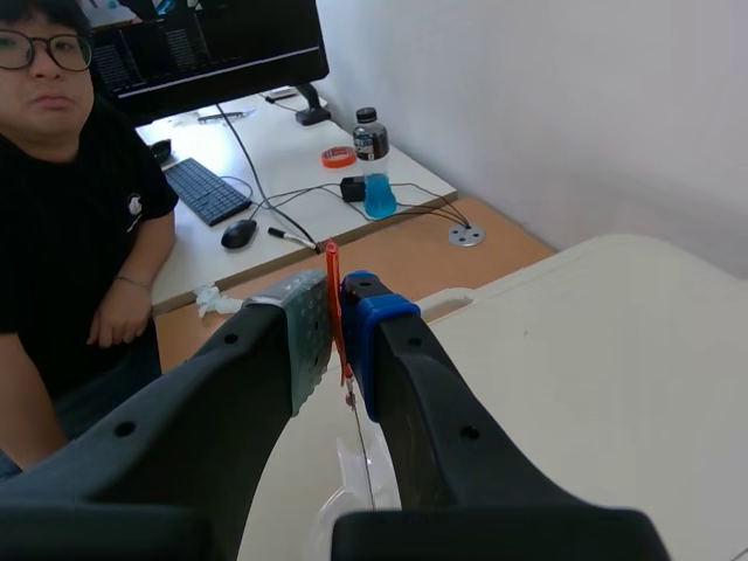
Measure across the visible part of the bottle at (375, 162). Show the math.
Real size ~ 22.8 cm
Edges: (366, 107), (384, 217)
Size in the image = sqrt((384 - 366)**2 + (217 - 107)**2) = 111 px
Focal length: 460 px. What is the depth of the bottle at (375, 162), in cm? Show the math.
Depth = focal length * real size / size in the image = 460 * 22.8 / 111 = 94.5 cm
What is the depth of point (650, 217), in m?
0.631
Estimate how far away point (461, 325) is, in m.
0.421
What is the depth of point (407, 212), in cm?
99.5
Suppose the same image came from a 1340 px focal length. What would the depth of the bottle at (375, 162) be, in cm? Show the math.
Depth = focal length * real size / size in the image = 1340 * 22.8 / 111 = 275.2 cm
